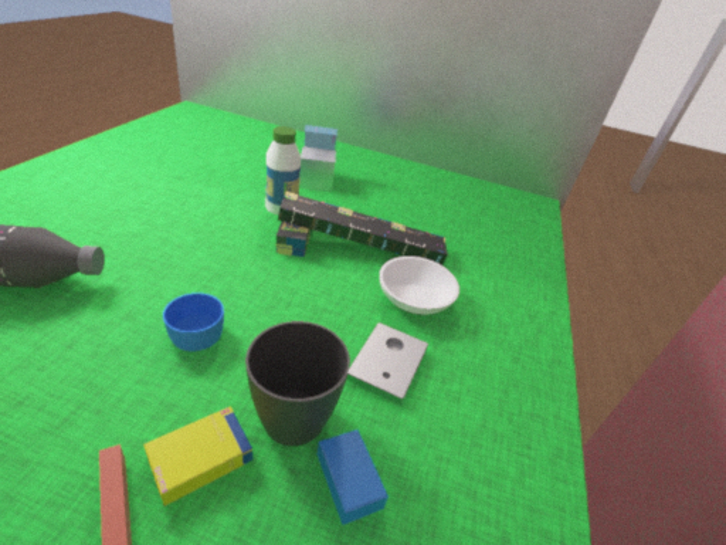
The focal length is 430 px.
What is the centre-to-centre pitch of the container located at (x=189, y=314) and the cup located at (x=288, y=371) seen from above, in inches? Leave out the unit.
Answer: 5.4
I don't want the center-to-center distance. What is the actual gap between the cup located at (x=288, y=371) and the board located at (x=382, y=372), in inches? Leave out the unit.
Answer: 1.3
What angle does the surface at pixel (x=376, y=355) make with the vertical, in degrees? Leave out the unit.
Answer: 90
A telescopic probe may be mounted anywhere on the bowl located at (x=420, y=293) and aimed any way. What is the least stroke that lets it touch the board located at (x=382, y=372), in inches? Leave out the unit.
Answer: 1.2
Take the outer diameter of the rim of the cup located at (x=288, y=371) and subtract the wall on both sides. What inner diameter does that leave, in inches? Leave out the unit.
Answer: 2.9
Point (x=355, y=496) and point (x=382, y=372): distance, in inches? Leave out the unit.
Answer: 4.9
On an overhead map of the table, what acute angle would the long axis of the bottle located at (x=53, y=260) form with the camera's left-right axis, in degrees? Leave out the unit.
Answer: 5
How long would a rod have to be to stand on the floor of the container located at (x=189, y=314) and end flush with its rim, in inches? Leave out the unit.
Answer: 1.0
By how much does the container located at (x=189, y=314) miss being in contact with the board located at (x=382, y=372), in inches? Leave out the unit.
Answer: 5.0
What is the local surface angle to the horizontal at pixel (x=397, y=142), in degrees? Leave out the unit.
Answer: 90
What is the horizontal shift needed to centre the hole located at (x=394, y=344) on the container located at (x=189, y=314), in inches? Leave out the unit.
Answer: 7.7
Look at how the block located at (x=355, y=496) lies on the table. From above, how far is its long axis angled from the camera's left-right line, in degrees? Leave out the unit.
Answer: 66
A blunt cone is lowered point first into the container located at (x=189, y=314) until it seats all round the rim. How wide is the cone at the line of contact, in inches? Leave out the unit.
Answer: 2.0
